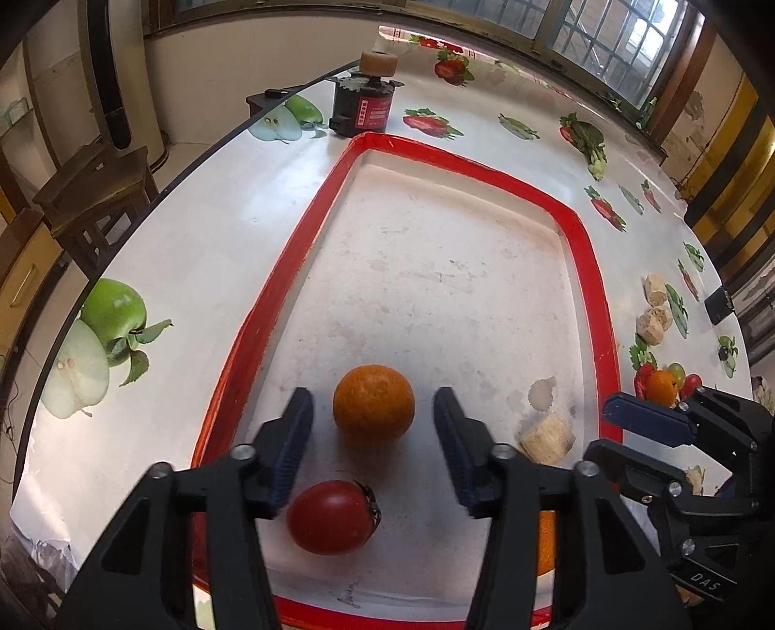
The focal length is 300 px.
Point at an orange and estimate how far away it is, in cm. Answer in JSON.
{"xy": [373, 403], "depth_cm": 11.0}
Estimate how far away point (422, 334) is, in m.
0.161
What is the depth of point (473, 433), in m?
0.085
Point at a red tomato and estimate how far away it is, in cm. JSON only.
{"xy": [333, 517], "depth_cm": 8.7}
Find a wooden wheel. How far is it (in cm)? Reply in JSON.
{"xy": [379, 64], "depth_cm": 19.3}
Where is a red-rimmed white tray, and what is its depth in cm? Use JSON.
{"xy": [310, 228], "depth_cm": 15.9}
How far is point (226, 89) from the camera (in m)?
1.092
